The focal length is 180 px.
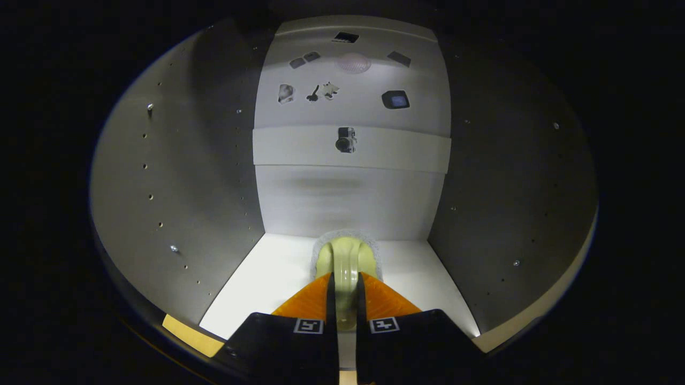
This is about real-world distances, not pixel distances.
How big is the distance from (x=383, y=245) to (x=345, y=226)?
8.4 cm

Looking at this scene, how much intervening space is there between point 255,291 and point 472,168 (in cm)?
37.3

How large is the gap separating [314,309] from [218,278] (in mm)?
196

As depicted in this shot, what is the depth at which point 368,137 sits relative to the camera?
26.0cm

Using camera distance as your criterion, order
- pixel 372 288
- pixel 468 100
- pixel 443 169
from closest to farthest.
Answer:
pixel 372 288 < pixel 468 100 < pixel 443 169

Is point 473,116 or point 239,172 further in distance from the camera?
point 239,172

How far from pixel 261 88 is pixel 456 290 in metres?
0.510

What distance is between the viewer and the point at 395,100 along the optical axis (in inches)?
9.24

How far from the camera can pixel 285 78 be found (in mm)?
220

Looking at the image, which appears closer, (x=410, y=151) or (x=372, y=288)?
(x=372, y=288)

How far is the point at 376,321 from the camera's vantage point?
0.065 meters

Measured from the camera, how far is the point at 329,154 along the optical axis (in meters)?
0.273

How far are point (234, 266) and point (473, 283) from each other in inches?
14.31

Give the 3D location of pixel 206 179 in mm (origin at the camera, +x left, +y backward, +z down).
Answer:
(176, -168, -28)

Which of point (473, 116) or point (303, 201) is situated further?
point (303, 201)

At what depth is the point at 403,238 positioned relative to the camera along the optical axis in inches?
13.51

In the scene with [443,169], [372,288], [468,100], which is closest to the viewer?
[372,288]

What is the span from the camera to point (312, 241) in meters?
0.326

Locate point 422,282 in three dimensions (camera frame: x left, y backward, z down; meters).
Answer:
(-0.118, -0.227, 0.148)

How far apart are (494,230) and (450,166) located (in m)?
0.155

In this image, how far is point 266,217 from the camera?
0.326 m

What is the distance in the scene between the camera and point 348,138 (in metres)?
0.261

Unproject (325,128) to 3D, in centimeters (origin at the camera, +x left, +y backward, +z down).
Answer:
(3.3, -25.5, -13.0)
